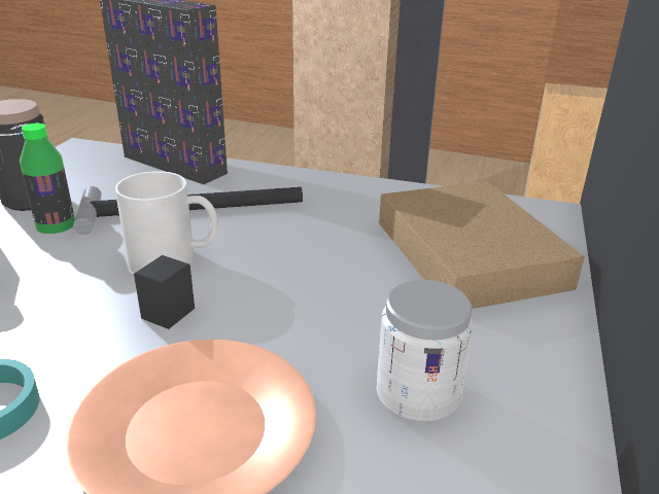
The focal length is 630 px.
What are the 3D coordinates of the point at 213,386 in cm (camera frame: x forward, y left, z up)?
(62.9, 11.6, -14.0)

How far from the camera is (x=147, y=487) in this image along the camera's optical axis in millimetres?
518

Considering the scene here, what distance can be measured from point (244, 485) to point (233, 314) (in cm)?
25.7

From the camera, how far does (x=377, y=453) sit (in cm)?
56.4

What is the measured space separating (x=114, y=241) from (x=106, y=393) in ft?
1.092

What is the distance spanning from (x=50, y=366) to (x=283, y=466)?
290 mm

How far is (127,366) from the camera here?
629mm

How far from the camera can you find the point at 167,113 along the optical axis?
3.388 feet

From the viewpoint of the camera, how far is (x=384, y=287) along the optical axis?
795 millimetres

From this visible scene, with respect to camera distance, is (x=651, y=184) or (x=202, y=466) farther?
(x=651, y=184)

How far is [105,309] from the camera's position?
74.5cm

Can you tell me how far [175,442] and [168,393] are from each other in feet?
0.213

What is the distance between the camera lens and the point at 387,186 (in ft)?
3.479

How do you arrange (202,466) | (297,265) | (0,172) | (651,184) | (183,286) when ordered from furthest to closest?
(0,172) → (297,265) → (183,286) → (651,184) → (202,466)

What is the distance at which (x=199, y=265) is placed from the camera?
834 mm

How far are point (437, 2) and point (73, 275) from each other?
64.22 inches

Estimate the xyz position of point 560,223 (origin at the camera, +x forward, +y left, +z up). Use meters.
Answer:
(0.955, -0.352, 0.035)

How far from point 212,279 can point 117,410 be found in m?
0.246

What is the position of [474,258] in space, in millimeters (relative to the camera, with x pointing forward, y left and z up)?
(763, -176, -14)

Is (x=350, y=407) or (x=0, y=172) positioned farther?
(x=0, y=172)

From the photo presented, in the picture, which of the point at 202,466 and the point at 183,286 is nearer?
the point at 202,466

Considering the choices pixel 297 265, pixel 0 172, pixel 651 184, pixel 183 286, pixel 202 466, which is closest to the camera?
pixel 202 466

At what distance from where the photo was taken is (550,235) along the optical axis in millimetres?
818
